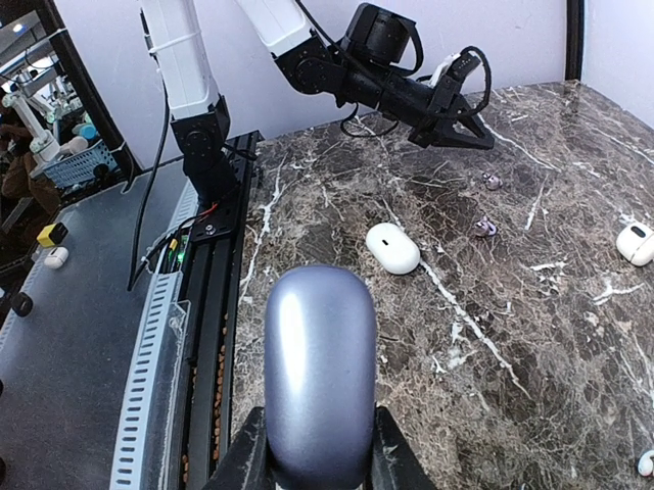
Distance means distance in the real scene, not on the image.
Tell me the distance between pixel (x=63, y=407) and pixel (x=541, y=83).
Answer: ~102.4 centimetres
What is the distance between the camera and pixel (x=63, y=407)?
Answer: ~30.3 centimetres
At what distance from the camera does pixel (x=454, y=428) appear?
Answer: ~22.1 centimetres
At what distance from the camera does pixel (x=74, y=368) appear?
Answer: ~34.3 centimetres
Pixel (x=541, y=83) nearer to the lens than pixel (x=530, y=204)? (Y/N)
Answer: N
